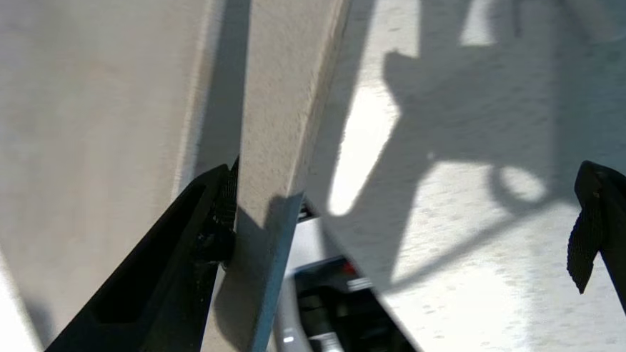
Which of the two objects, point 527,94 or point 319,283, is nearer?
point 527,94

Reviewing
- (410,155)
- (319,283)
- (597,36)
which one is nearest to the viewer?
(597,36)

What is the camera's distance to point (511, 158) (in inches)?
9.07

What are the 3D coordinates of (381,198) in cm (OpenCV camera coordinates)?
(3.9, 1.2, 25.4)

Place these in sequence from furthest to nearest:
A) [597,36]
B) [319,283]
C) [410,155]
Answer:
1. [319,283]
2. [410,155]
3. [597,36]

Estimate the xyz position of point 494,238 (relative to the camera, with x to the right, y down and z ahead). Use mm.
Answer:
(100, 34, 243)

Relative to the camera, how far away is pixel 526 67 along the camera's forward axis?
8.59 inches

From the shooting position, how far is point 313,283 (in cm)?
103.1

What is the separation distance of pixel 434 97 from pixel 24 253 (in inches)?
11.07

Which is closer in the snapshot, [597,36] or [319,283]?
[597,36]

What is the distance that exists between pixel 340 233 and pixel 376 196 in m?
0.030

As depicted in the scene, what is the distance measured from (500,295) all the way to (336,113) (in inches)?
5.45

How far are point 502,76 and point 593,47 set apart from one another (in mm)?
44

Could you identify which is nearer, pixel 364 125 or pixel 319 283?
pixel 364 125

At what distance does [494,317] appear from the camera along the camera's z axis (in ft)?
0.834

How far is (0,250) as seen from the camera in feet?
1.120

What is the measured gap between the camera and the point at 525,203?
233 millimetres

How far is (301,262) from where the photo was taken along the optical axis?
1028 mm

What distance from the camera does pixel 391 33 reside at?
0.230m

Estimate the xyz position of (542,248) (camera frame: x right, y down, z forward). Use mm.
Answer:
(124, 39, 235)

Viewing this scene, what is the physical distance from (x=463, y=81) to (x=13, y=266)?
0.321m

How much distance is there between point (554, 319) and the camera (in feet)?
0.795
